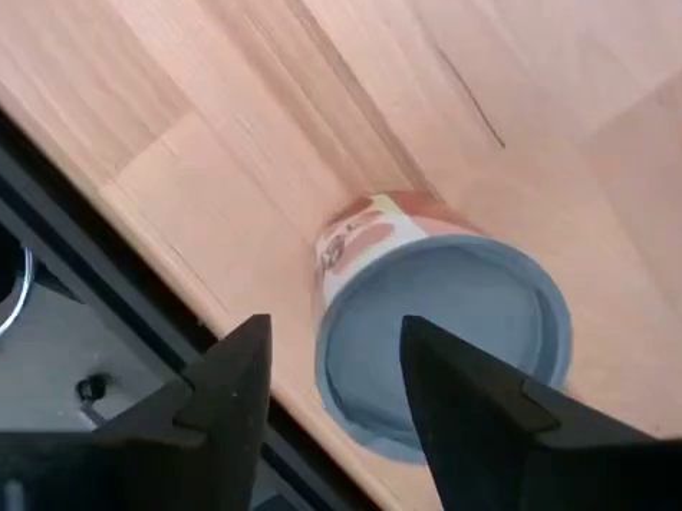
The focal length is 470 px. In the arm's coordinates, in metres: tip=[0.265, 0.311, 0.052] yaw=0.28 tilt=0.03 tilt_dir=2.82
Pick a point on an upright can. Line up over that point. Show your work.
Upright can: pixel (378, 325)
Where the gripper would land: (344, 323)
Error right in the image: about 0.010 m
Error up in the image: about -0.003 m
Image right, in the arm's axes = (cos(yaw), sin(yaw)) = (cos(0.28), sin(0.28)) = (0.961, 0.276)
Image up, in the arm's axes = (-sin(yaw), cos(yaw)) = (-0.276, 0.961)
Move = error right * image right + error up * image up = 0.010 * (0.961, 0.276) + (-0.003) * (-0.276, 0.961) = (0.010, 0.000) m
New position = tip + move = (0.265, 0.311) + (0.010, 0.000) = (0.275, 0.311) m
Length of the move = sqrt(0.010^2 + 0.000^2) = 0.010 m
Lined up before the move (within 0.02 m)? 0.010 < 0.02, so yes
